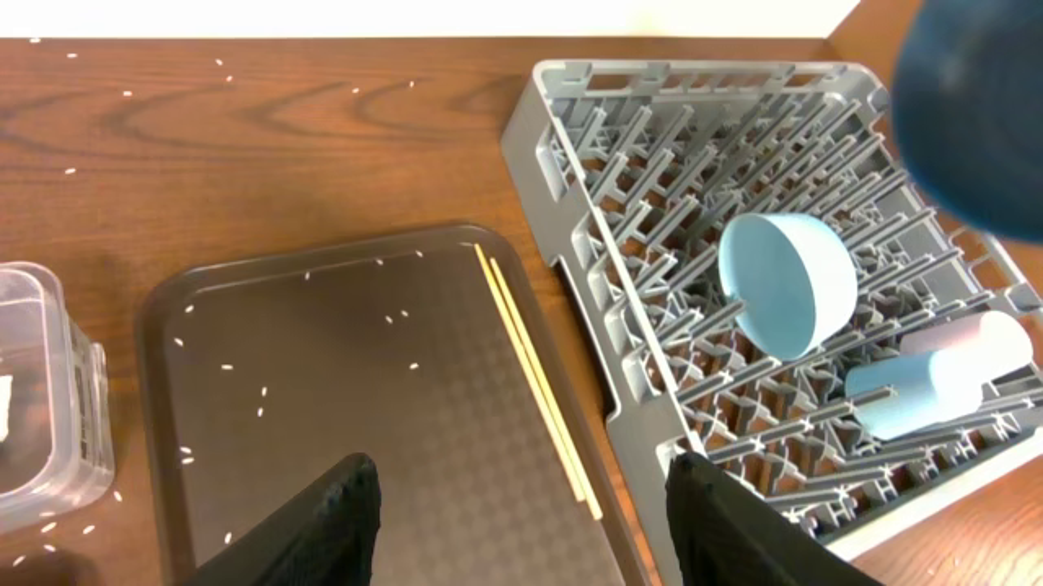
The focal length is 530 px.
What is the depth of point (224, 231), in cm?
43.2
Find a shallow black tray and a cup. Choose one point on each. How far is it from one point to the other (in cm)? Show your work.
Shallow black tray: at (486, 521), depth ≈ 39.2 cm
Cup: at (784, 261), depth ≈ 38.0 cm
Difference across the image ≈ 29.0 cm
Depth difference = 39.2 - 38.0 = 1.2 cm
Total distance = √(difference across the image² + depth difference²) = √(29.0² + 1.2²) = 29.0 cm
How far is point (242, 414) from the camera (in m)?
0.375
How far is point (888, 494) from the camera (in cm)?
49.7
